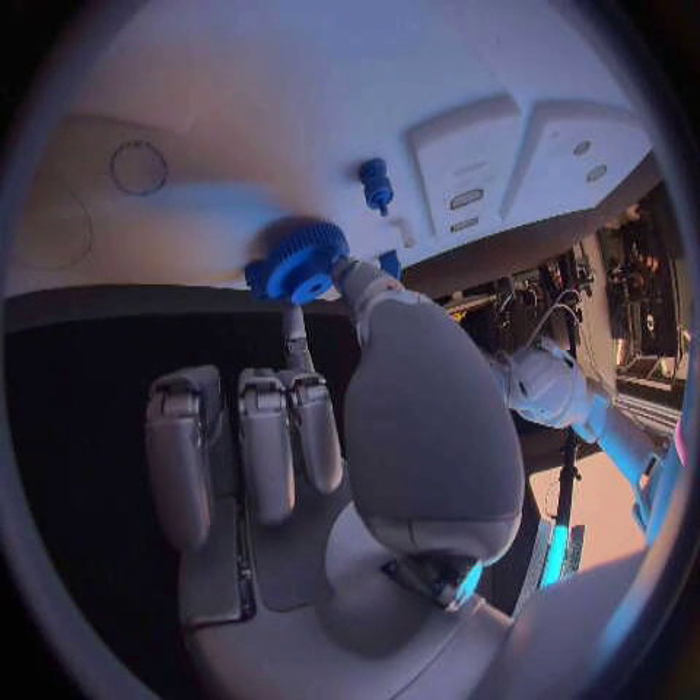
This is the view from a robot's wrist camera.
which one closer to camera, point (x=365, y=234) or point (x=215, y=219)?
Point (x=215, y=219)
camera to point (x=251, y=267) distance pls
13.0 cm
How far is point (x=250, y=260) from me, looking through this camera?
12.7 cm
